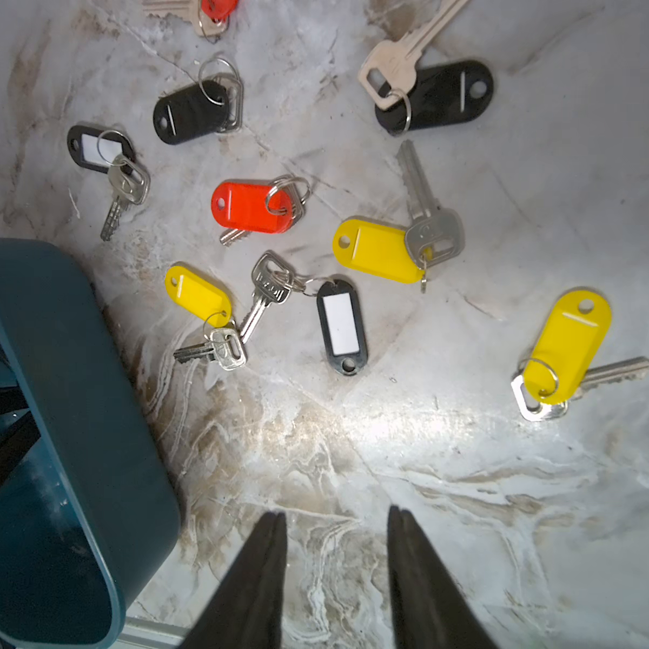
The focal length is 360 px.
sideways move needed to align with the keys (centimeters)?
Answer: Left: 4.2cm
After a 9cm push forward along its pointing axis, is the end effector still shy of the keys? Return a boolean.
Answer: True
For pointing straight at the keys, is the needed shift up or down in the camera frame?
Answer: Up
